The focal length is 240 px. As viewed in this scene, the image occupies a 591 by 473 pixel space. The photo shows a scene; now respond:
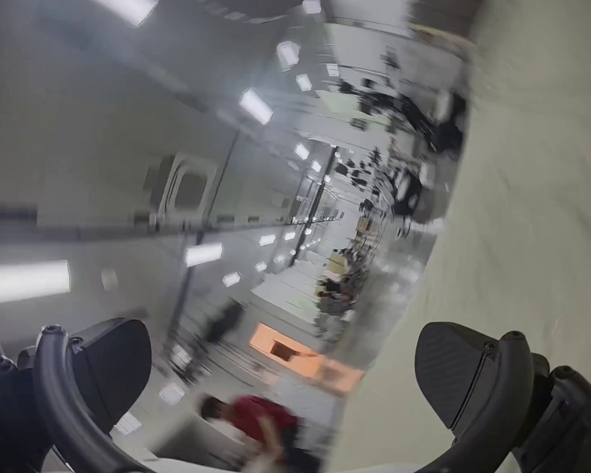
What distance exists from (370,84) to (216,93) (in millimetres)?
4783

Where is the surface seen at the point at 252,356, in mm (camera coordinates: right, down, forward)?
(-1473, 4290, 7705)

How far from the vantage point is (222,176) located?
7.07m

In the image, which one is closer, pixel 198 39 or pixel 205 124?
pixel 198 39

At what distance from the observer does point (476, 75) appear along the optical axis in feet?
2.28

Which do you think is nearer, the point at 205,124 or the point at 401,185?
the point at 401,185

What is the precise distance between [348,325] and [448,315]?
620.2 centimetres

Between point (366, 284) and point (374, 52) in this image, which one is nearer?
point (374, 52)

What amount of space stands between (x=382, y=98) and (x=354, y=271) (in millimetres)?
5383

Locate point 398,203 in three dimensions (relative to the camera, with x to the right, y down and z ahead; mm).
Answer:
(1775, -528, 3802)

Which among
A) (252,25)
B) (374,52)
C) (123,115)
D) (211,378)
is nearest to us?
(374,52)

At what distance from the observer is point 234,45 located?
482.8 centimetres

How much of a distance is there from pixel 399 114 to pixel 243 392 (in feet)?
27.32

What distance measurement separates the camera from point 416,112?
7.142 ft

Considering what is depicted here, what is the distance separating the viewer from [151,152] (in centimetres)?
434.2

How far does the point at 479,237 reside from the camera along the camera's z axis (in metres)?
0.55

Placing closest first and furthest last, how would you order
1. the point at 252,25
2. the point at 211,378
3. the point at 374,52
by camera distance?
the point at 374,52, the point at 252,25, the point at 211,378

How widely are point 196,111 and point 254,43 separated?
10.036 feet

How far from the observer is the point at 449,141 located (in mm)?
2016

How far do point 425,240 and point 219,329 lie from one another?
6.36 metres

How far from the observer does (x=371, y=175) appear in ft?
12.75

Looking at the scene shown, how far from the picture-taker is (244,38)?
498.1 centimetres

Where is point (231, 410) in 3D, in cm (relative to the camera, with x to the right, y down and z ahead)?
(-49.2, 142.3, 155.1)
